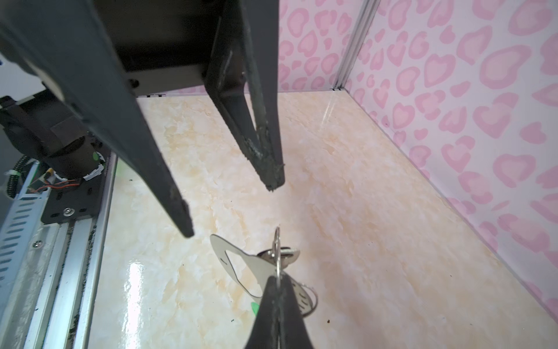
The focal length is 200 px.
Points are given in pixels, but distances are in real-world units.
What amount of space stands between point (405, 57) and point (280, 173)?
673mm

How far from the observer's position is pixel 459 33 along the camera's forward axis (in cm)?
44.3

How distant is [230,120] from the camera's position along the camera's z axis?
109 millimetres

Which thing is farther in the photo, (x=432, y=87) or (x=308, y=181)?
(x=432, y=87)

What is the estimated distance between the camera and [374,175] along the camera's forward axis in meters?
0.493

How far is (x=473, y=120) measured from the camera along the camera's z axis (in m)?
0.439

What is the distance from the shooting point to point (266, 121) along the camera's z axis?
0.082m

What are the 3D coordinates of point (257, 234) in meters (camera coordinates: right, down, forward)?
(-0.035, 0.099, 0.353)

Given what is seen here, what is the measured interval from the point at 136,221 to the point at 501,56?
2.452 ft

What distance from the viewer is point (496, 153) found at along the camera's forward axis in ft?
1.351

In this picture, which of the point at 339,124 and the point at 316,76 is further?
the point at 316,76

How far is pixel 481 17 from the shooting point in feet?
1.336

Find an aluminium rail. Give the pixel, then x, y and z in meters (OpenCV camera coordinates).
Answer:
(75, 256), at (-0.298, 0.113, 0.288)

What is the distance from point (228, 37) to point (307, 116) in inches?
21.18

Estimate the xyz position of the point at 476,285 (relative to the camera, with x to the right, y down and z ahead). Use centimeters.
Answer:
(37.1, 19.2, 36.3)

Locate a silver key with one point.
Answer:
[287, 253]

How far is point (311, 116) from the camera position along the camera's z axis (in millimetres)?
605

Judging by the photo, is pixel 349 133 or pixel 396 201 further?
pixel 349 133

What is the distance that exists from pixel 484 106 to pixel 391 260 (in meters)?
0.372
